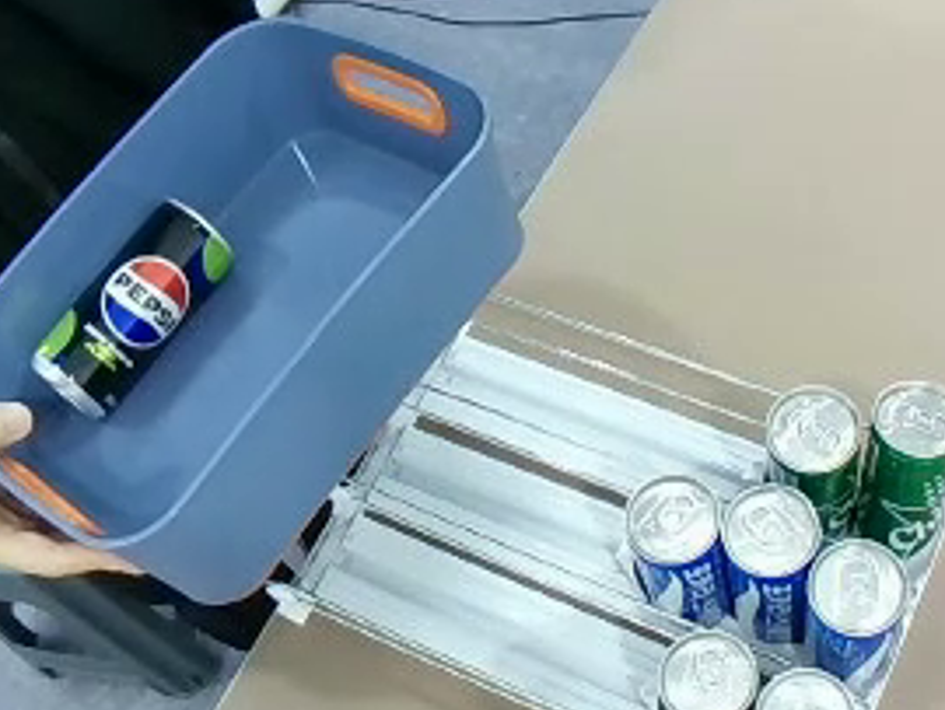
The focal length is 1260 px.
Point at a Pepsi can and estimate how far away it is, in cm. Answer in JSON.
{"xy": [117, 330], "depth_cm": 61.4}
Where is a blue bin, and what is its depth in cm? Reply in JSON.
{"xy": [334, 155], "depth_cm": 69.5}
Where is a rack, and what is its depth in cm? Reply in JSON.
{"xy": [474, 540], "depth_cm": 82.0}
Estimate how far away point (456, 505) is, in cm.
83.3
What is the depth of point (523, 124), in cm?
211.9
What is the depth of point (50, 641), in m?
1.784
